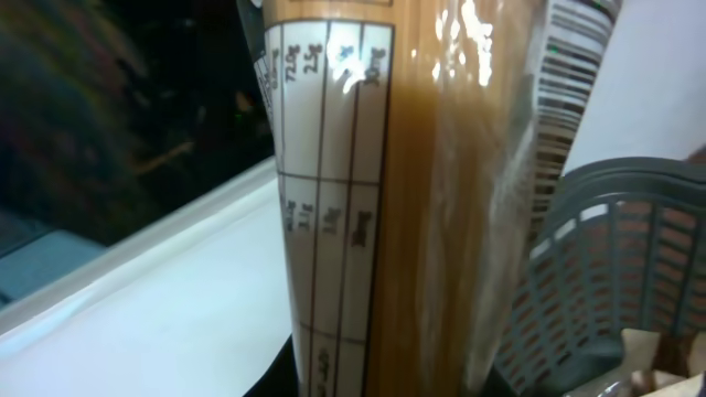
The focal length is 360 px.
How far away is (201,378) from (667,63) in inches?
32.16

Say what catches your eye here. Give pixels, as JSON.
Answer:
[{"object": "spaghetti packet", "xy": [419, 200]}]

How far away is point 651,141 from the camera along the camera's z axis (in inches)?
24.43

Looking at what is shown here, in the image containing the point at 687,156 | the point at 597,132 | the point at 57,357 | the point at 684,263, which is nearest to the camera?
the point at 684,263

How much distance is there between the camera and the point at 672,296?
13.73 inches

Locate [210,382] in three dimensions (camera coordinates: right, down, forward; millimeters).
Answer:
(-185, 234, 453)

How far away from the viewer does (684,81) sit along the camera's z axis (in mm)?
587

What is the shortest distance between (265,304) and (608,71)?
57.5cm

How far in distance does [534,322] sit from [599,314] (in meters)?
0.07

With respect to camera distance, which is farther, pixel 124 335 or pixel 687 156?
pixel 687 156

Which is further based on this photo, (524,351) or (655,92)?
(655,92)

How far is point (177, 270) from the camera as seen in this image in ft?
1.30

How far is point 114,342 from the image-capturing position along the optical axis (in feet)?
1.28

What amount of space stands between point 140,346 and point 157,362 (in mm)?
29

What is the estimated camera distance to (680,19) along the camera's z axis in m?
0.53

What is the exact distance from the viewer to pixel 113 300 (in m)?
0.38

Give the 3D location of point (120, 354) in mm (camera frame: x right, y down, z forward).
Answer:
(-263, 175, 397)

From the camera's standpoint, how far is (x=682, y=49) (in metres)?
0.55
